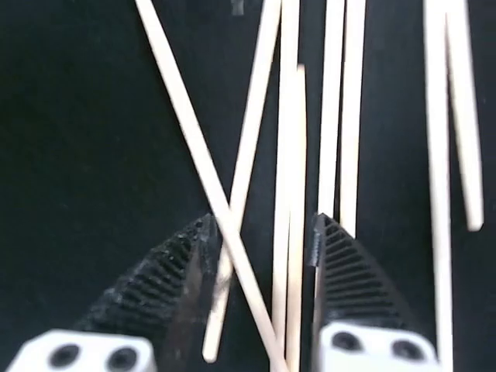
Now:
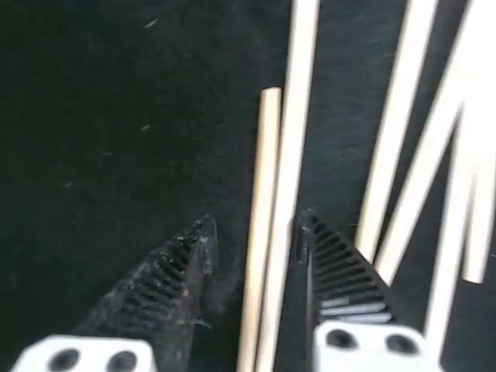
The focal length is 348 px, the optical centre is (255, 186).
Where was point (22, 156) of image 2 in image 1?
[24, 212]
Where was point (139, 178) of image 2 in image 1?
[124, 206]
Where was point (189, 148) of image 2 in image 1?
[160, 169]
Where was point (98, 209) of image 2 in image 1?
[98, 242]
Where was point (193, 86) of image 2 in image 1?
[147, 113]
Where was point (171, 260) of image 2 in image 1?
on the gripper
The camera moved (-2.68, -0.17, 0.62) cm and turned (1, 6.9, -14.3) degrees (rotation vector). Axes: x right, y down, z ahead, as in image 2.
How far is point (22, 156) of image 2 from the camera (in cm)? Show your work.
Match in image 1: (24, 212)
Lens distortion: small
Corrected for the turn = (24, 212) rotated by (-1, -6.9, 14.3) degrees = (-42, 152)
Disparity in x = -42 − 22 = -64 px
Pixels from centre = -42 − 255 = -297 px
Depth = (focal length × move right − pixels from centre × move ahead) / disparity = (348 × (-2.68) − (-297) × 0.62) / (-64) = (-932.64 − (-184.14)) / (-64) = -748.5 / (-64) = 11.7 cm
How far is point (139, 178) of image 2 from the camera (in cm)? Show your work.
Match in image 1: (124, 206)
Lens distortion: small
Corrected for the turn = (124, 206) rotated by (-1, -6.9, 14.3) degrees = (72, 173)
Disparity in x = 72 − 139 = -67 px
Pixels from centre = 72 − 255 = -183 px
Depth = (focal length × move right − pixels from centre × move ahead) / disparity = (348 × (-2.68) − (-183) × 0.62) / (-67) = (-932.64 − (-113.46)) / (-67) = -819.18 / (-67) = 12.2 cm
